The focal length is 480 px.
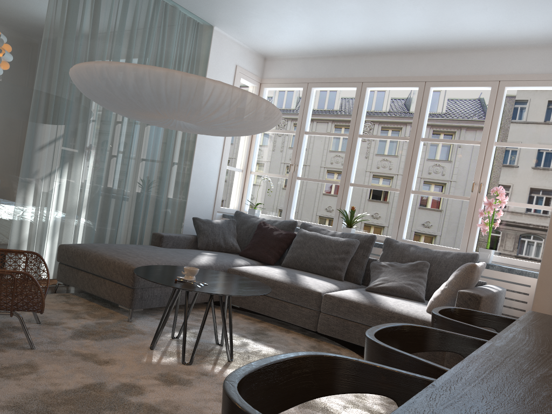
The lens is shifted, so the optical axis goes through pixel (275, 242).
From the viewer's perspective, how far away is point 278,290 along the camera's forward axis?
12.6 feet

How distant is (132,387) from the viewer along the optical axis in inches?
90.5

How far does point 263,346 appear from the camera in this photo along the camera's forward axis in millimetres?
3323

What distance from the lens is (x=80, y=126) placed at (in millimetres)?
4049

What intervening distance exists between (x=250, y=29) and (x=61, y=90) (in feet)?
7.01

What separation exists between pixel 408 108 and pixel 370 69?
194 ft

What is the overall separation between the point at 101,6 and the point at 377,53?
276cm

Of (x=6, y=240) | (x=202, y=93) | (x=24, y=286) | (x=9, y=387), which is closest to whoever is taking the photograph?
(x=9, y=387)

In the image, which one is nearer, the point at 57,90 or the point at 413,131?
the point at 57,90

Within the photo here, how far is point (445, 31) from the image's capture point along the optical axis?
168 inches

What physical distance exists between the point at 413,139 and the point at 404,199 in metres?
0.60

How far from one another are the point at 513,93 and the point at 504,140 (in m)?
5.17

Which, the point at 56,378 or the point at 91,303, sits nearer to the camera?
the point at 56,378

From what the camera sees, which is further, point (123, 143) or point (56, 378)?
point (123, 143)

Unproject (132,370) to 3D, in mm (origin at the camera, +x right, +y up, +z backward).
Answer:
(-754, -670, -2510)

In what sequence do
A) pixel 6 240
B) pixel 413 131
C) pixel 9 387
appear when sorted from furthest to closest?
1. pixel 413 131
2. pixel 6 240
3. pixel 9 387

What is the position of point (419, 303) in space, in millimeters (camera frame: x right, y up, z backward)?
(1088, -463, -3624)

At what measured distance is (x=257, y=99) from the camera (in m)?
2.95

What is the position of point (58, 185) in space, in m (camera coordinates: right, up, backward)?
(-1.82, 0.48, -3.98)

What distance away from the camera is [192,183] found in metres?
5.26

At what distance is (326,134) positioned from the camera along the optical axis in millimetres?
5384

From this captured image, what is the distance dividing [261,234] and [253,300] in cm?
103

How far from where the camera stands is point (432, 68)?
4.74 metres
